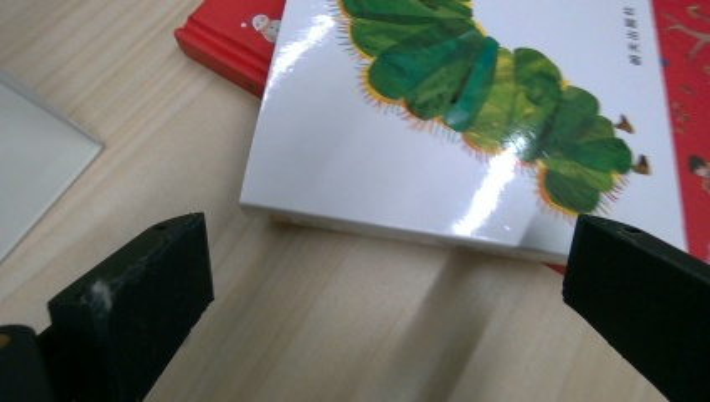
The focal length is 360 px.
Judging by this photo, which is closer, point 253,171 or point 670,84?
point 253,171

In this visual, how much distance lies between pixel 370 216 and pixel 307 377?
5.3 cm

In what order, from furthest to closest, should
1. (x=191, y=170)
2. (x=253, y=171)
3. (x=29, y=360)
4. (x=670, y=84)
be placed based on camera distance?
(x=670, y=84)
(x=191, y=170)
(x=253, y=171)
(x=29, y=360)

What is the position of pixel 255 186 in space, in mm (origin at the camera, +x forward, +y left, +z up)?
(98, 27, 4)

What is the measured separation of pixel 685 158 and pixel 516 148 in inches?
3.12

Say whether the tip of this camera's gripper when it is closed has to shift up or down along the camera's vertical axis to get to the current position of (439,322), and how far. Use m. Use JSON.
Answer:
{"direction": "down", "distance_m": 0.032}

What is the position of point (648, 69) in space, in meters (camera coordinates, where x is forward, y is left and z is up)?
(0.126, -0.103, 0.046)

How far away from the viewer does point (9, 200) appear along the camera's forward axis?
0.362 feet

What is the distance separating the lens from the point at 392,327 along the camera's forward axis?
116mm

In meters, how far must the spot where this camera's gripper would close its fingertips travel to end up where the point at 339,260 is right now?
0.020

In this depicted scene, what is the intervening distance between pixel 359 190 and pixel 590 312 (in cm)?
6.2

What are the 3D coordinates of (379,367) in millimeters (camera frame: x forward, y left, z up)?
(112, -7, -51)

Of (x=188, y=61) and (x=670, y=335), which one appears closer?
(x=670, y=335)

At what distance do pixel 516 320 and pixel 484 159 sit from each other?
0.185 feet

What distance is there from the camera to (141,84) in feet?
0.414

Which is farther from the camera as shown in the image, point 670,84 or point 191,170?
point 670,84

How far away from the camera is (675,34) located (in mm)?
152

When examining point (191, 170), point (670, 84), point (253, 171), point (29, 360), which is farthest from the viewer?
point (670, 84)

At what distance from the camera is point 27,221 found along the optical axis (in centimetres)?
11.0

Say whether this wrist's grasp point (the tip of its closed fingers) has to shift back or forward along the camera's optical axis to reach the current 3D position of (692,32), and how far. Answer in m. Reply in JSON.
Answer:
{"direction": "forward", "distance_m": 0.040}

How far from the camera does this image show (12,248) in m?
0.107

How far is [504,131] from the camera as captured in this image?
0.112 m

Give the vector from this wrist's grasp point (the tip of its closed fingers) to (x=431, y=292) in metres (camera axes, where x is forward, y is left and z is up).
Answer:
(0.007, -0.016, -0.023)

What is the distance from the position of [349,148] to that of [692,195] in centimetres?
12.9

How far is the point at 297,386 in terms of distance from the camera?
0.354 feet

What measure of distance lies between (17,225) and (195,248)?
0.253 feet

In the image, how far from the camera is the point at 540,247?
0.339 ft
